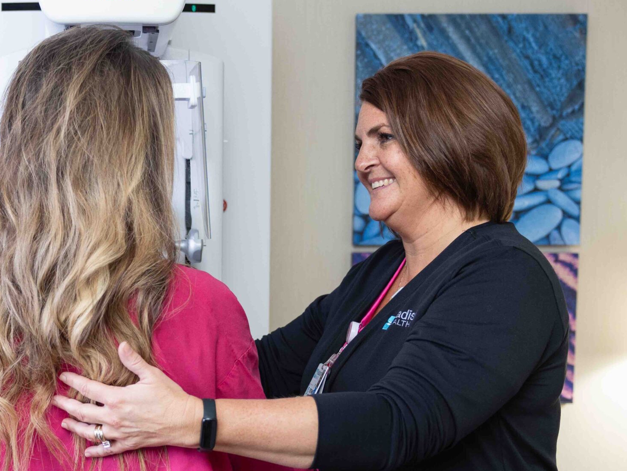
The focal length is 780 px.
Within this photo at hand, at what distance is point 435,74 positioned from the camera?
1.29 metres

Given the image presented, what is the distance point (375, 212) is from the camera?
1.35m

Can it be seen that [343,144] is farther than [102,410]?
Yes

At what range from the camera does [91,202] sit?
0.89 metres

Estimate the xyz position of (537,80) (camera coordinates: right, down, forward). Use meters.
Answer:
(0.66, -0.46, 2.34)

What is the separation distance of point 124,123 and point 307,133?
1440 millimetres

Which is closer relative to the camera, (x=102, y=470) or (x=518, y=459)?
(x=102, y=470)

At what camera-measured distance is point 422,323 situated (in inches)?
42.9

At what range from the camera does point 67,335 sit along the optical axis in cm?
88

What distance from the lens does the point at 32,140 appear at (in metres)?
0.91

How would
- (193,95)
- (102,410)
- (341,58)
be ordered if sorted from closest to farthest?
(102,410)
(193,95)
(341,58)

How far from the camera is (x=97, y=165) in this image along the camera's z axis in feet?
2.95

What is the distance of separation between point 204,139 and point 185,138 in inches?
1.4

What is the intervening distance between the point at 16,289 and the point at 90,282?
0.09m

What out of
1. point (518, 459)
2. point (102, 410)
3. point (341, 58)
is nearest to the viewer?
point (102, 410)

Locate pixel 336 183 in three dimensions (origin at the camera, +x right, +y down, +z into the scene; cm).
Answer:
(7, -16, 235)

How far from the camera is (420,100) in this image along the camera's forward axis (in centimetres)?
128

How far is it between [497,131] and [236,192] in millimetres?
690

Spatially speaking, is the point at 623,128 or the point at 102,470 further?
the point at 623,128

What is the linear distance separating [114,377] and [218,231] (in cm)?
79

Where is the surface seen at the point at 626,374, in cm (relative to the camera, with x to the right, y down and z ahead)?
(97, 43, 243)

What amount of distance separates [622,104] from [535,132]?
29cm

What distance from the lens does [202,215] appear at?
1473mm
